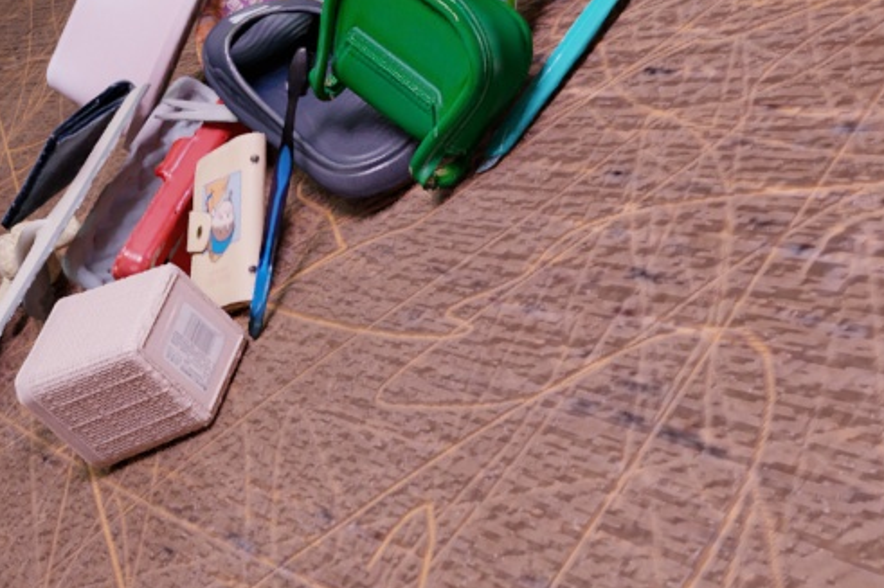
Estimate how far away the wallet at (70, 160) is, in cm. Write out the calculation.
Opposite edges: (131, 83), (4, 227)
Real size ≈ 14.4 cm
Size in pixels = √((131 − 4)² + (227 − 83)²) = 192 px
Focal length ≈ 1650 px
Distance from the camera = focal length × real size / size in pixels = 1650 × 14.4 / 192 = 123.8 cm
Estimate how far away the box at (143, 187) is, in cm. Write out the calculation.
Opposite edges: (211, 88), (67, 279)
Real size ≈ 18.0 cm
Size in pixels = √((211 − 67)² + (279 − 88)²) = 239 px
Distance from the camera = focal length × real size / size in pixels = 1650 × 18.0 / 239 = 124.3 cm
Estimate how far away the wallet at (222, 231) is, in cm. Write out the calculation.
Opposite edges: (248, 133), (225, 309)
Real size ≈ 12.1 cm
Size in pixels = √((248 − 225)² + (309 − 133)²) = 177 px
Distance from the camera = focal length × real size / size in pixels = 1650 × 12.1 / 177 = 112.8 cm
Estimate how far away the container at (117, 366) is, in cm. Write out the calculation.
Opposite edges: (198, 288), (59, 438)
Real size ≈ 13.1 cm
Size in pixels = √((198 − 59)² + (438 − 288)²) = 205 px
Distance from the camera = focal length × real size / size in pixels = 1650 × 13.1 / 205 = 105.4 cm
